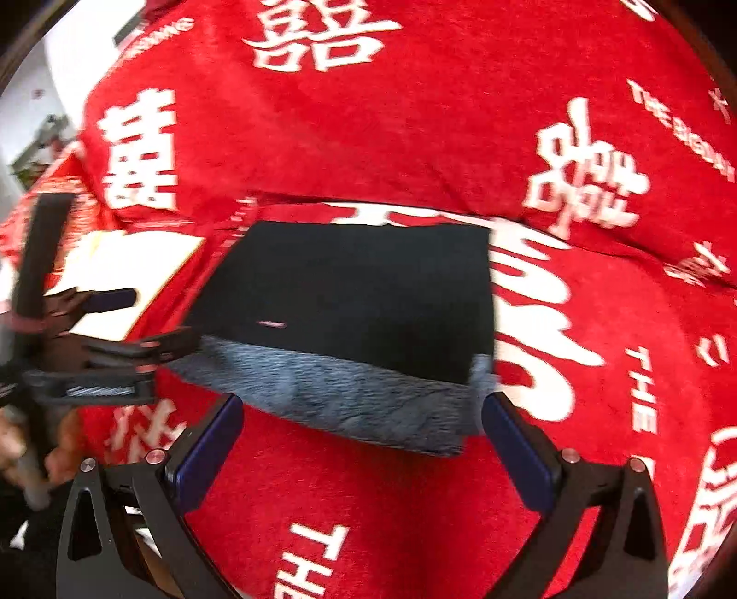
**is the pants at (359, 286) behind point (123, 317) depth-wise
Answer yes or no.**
No.

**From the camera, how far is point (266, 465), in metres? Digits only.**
0.20

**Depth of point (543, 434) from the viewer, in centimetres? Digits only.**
7

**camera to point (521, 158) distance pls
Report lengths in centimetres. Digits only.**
28

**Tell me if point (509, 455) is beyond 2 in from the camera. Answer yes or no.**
Yes.

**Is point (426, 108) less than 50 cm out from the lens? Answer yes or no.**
Yes.

